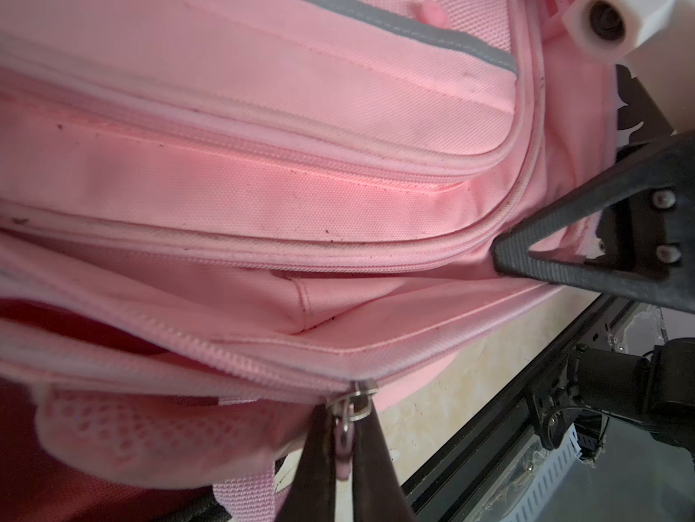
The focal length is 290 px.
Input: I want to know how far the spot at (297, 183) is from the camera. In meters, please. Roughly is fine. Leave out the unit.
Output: 0.09
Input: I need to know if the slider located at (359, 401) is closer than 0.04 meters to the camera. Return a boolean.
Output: False
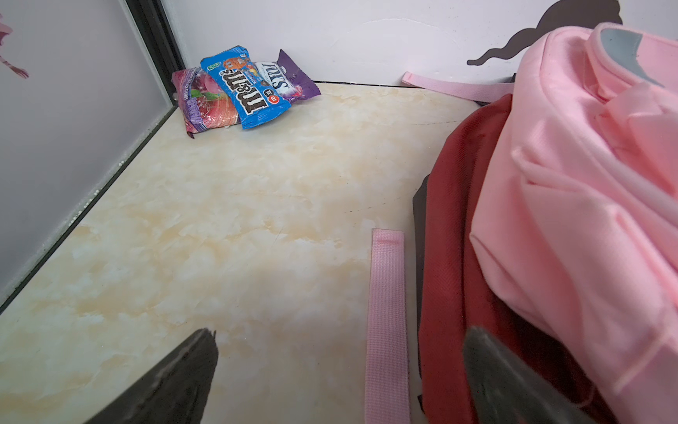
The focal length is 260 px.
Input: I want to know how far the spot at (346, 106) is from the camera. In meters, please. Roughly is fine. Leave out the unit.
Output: 0.36
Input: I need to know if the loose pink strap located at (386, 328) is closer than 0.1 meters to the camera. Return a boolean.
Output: False
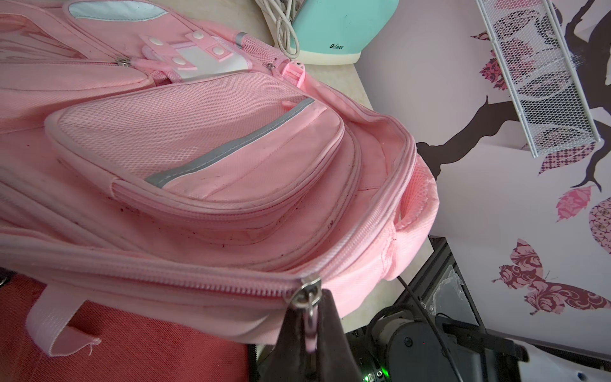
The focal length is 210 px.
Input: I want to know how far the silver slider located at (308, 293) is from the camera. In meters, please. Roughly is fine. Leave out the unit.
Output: 0.08
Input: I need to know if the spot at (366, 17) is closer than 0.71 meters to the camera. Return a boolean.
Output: True
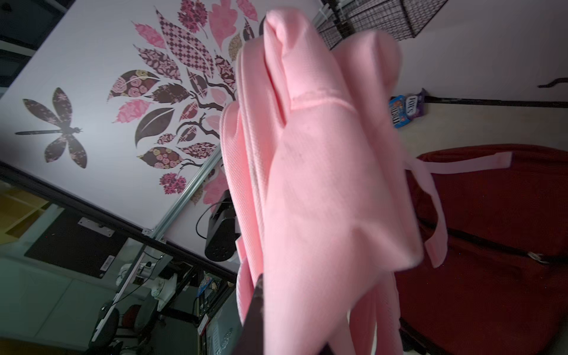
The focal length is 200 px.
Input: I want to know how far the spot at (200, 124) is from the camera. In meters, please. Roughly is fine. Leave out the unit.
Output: 0.68
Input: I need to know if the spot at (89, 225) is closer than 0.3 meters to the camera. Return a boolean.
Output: False
